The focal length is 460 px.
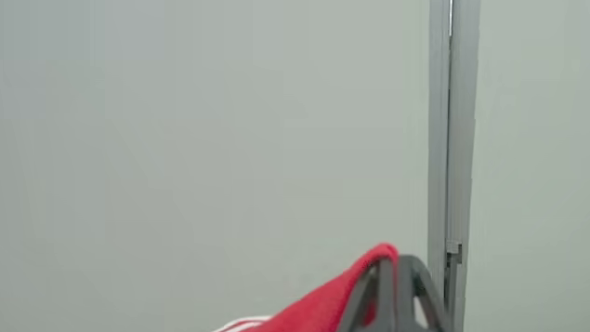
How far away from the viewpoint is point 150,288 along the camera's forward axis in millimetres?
674

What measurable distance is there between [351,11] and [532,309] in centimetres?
58.0

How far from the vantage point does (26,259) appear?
656mm

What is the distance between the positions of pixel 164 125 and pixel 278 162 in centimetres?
14.7

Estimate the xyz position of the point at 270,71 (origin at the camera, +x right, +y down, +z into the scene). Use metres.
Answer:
(-0.027, -0.121, 0.638)

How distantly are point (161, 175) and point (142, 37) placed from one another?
6.59 inches

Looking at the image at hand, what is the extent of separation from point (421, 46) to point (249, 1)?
0.23 meters

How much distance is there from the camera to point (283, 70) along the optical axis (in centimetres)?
64.0

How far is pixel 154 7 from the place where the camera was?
24.41 inches

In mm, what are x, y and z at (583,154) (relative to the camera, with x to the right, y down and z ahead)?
(477, -26, 686)

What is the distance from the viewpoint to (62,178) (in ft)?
2.10

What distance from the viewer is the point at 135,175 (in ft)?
2.12

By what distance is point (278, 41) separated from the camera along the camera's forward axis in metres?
0.63

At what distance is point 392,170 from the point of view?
66.9cm

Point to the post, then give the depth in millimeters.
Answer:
(449, 67), 656 millimeters
